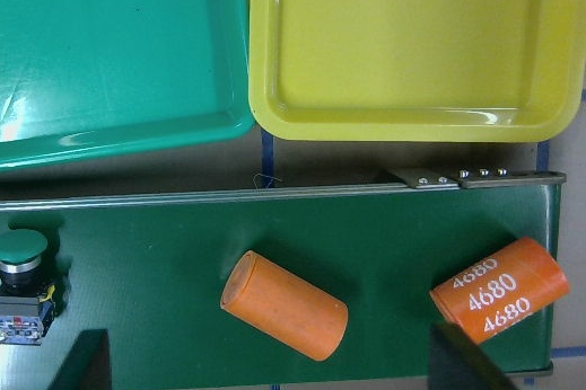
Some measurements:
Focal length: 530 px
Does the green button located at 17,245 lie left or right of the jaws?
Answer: Left.
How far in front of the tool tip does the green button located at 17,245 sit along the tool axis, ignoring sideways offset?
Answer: ~0.213 m.
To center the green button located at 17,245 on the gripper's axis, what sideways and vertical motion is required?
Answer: Left 0.163 m, then down 0.035 m.
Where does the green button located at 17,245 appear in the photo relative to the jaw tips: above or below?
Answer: Above.
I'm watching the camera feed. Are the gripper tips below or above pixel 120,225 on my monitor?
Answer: Below.
